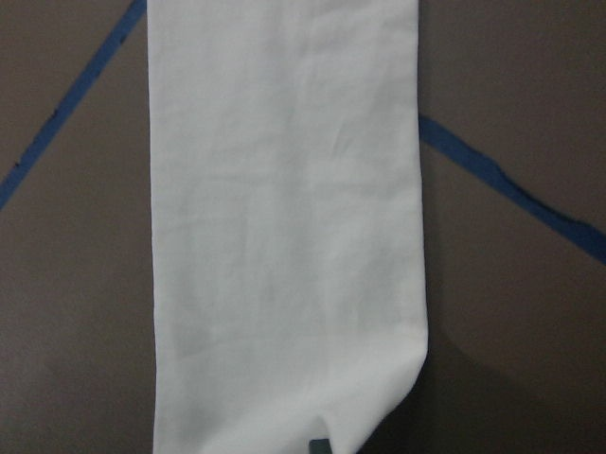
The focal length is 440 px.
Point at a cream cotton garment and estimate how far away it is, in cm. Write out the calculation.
Pixel: (289, 284)
Opposite edges: (153, 228), (421, 224)
Size in pixels = sqrt((421 - 153)**2 + (228 - 224)**2) = 268 px
Actual size ~ 12.5 cm
Distance from the camera = focal length * actual size / size in pixels = 440 * 12.5 / 268 = 20.5 cm
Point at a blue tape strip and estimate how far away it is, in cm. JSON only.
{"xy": [127, 23], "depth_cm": 23.3}
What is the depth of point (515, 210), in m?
0.183
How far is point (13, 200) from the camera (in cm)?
23.5
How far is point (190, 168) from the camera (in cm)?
21.0
